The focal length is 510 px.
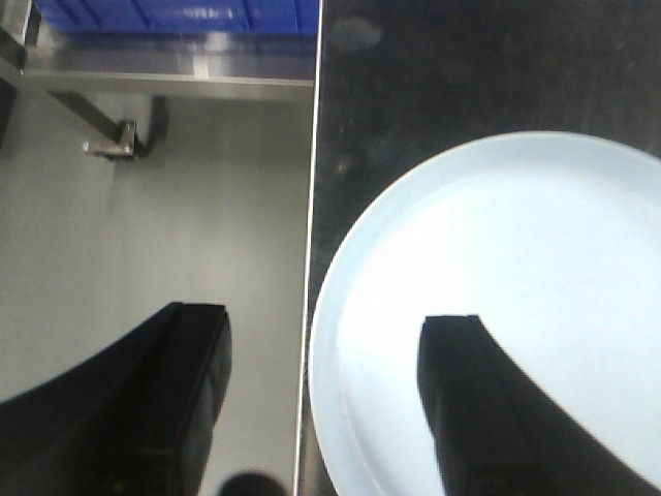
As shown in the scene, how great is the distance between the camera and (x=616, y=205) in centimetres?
21.5

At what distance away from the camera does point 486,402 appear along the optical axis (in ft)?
0.28

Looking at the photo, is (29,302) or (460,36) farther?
(29,302)

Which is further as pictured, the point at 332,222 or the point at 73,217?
the point at 73,217

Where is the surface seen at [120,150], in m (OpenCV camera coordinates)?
(-0.390, -0.144, 1.012)

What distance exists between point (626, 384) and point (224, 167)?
978 millimetres

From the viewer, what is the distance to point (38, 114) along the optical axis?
1.15 m

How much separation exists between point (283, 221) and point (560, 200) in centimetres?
87.2

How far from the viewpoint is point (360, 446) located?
0.20m

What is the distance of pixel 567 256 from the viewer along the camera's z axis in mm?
212

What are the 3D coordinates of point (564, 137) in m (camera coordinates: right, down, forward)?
(0.102, -0.036, 0.215)

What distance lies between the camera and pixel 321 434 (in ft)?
0.65

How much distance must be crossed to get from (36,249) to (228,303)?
1.390 feet

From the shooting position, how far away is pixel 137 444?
2.99 inches

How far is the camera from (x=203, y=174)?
1.10 meters

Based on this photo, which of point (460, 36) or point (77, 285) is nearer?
point (460, 36)

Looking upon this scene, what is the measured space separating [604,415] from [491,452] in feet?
0.51

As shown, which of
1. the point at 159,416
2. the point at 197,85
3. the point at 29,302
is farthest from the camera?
the point at 29,302

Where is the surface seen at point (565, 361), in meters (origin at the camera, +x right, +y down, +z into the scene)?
(0.096, 0.054, 0.203)

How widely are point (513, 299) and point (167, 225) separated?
0.96m

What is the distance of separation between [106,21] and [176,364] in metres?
0.71

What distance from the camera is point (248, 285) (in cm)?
104.5

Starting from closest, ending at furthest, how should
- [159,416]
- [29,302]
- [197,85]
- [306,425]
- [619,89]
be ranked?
[159,416] → [306,425] → [619,89] → [197,85] → [29,302]
